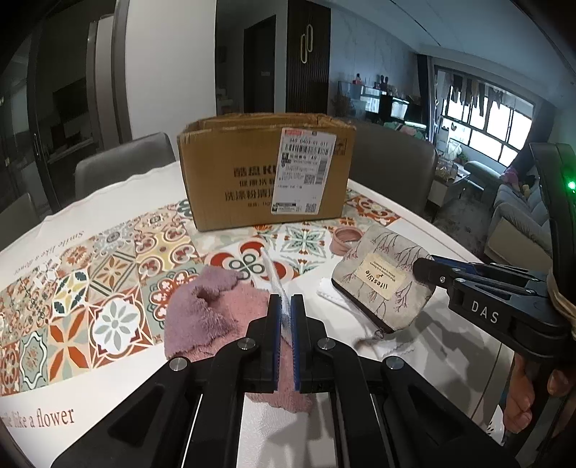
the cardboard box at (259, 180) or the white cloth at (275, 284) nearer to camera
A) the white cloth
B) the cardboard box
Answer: A)
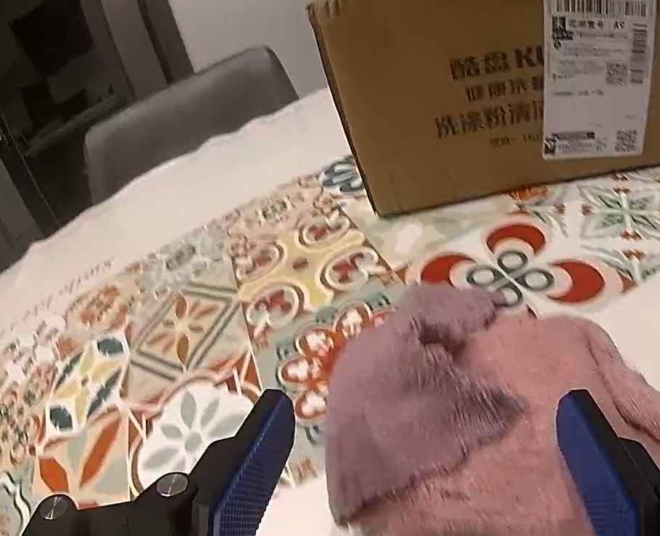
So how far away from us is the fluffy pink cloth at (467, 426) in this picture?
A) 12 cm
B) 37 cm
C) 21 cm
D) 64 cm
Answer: A)
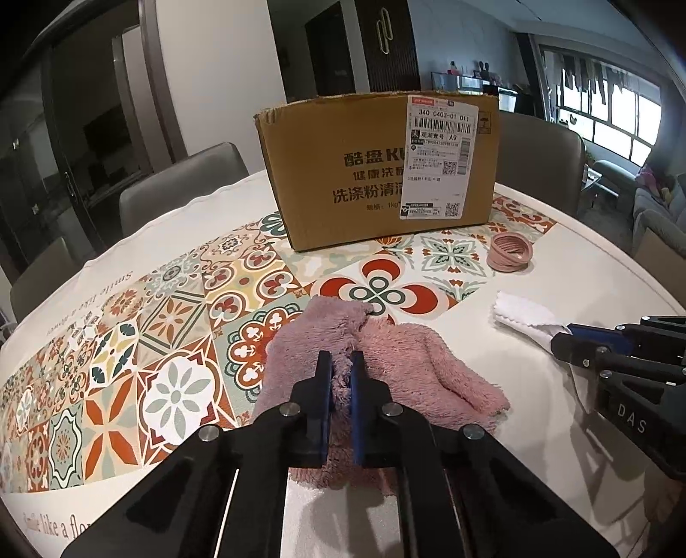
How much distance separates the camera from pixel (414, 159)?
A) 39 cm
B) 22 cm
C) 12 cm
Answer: B)
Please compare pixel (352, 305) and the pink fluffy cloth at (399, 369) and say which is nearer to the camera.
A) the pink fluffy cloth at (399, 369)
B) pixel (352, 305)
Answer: A)
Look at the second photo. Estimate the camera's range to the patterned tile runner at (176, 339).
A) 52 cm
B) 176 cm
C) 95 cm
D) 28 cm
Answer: D)
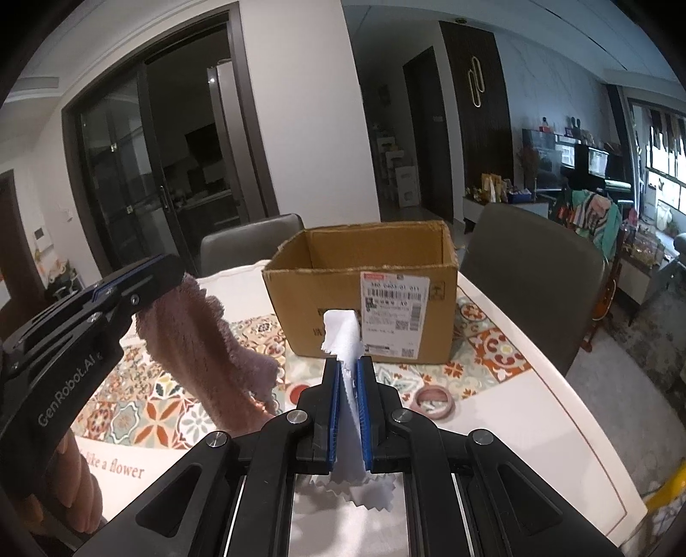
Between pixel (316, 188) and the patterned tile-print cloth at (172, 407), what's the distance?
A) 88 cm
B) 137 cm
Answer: B)
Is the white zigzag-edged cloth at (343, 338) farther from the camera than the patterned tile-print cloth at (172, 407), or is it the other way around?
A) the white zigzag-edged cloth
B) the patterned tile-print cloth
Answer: B)
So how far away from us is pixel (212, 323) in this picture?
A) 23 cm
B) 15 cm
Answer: B)
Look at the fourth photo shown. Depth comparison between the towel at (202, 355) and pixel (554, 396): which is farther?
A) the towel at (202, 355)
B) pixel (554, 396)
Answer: B)
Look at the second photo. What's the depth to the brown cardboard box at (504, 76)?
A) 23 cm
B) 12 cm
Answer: A)
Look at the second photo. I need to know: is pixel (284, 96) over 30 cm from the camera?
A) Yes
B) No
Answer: A)
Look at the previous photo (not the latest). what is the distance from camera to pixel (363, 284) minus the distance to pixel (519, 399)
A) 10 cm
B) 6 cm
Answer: A)
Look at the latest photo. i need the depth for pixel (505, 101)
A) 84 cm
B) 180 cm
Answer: B)
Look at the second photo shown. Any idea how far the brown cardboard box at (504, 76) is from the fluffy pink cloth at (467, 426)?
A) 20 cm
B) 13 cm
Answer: A)
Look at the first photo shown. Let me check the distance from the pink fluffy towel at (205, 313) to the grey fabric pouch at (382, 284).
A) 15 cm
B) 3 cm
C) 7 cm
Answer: A)
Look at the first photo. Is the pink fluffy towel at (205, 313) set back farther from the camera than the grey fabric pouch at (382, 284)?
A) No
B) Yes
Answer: A)
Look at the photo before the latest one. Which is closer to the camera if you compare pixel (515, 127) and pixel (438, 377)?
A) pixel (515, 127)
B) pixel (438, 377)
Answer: B)
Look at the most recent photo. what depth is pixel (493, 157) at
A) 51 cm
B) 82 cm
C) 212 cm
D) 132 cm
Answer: C)
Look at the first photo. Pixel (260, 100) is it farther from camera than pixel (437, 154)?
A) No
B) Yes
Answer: B)
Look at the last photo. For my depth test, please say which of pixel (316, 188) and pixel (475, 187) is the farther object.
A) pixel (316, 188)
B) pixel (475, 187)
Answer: B)
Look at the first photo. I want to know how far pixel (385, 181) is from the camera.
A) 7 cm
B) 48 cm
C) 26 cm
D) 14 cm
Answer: B)
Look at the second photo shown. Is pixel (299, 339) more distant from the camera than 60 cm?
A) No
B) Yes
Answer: A)
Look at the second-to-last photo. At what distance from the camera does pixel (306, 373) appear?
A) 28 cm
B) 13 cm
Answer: B)
